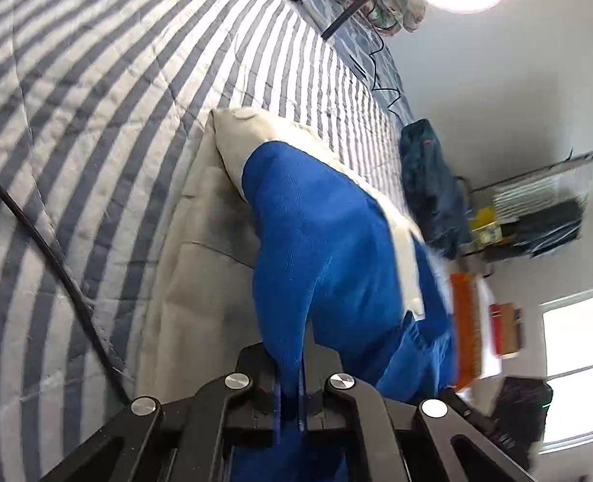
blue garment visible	Yep.
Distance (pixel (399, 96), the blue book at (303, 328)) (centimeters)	Can't see any blue book.
